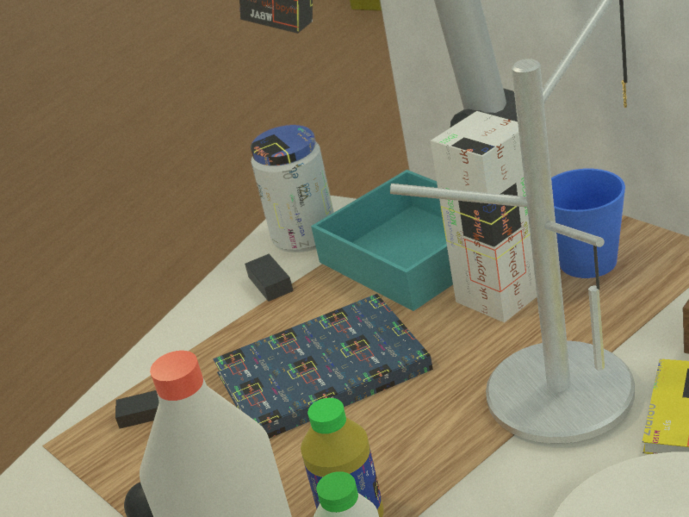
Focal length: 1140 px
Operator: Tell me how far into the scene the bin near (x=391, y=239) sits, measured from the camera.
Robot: 136.7 cm.
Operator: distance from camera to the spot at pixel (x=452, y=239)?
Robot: 118.8 cm.
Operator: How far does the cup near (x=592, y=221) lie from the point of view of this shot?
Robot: 118.0 cm.
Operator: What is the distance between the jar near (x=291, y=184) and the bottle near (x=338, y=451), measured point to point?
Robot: 47.2 cm.
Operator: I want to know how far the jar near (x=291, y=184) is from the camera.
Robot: 133.5 cm.
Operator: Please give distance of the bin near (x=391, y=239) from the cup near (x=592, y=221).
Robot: 27.5 cm.
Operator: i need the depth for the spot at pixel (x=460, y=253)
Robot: 119.0 cm.
